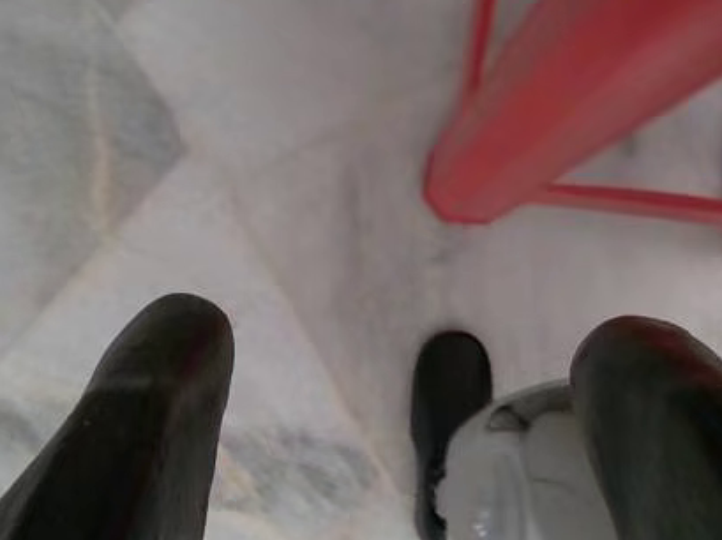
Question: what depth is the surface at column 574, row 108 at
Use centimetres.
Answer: 34.1cm or so.

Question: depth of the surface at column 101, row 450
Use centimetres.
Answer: It's about 6.4cm away.

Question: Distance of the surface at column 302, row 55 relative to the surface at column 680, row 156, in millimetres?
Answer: They're about 352mm apart.

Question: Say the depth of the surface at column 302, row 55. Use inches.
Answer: The surface at column 302, row 55 sits about 25.9in away.

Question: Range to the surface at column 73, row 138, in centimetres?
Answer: Depth: 66.2cm.

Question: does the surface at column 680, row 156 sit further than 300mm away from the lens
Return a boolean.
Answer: true

